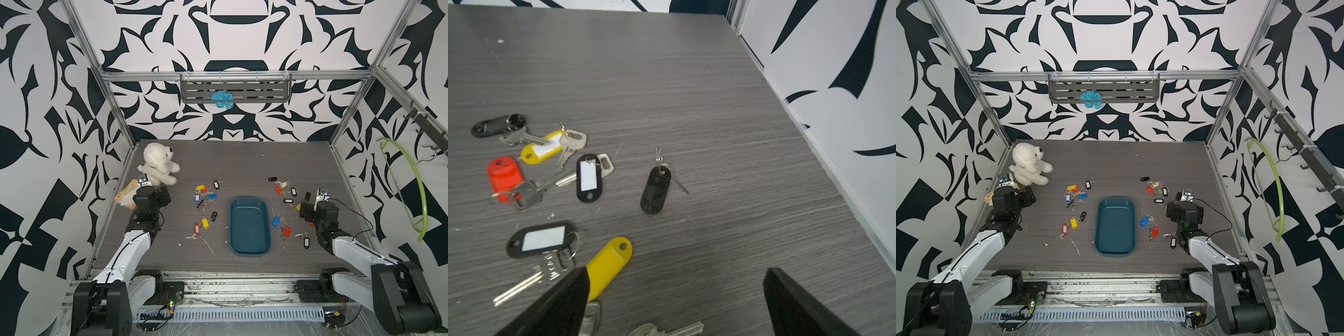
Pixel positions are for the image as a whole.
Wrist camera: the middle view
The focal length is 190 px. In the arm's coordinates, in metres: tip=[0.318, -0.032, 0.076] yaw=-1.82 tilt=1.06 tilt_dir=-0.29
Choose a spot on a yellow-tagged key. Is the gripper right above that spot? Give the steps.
Yellow-tagged key: at (609, 266)
Where the gripper would land: (677, 286)
Error right in the picture ~ -0.054 m
Error up in the picture ~ 0.012 m
Picture right, in the arm's axes = (cos(yaw), sin(yaw)) = (cos(-1.82), sin(-1.82)) = (-0.247, -0.969)
Picture up, in the arm's axes = (-sin(yaw), cos(yaw)) = (0.969, -0.247)
Move = error right * picture right + error up * picture up = -0.054 * (-0.247, -0.969) + 0.012 * (0.969, -0.247) = (0.025, 0.049) m
New position = tip + move = (0.318, -0.032) + (0.025, 0.049) = (0.343, 0.017) m
Length of the move = sqrt(0.025**2 + 0.049**2) = 0.055 m
Lined up (within 0.02 m)? 0.055 >= 0.02, so no
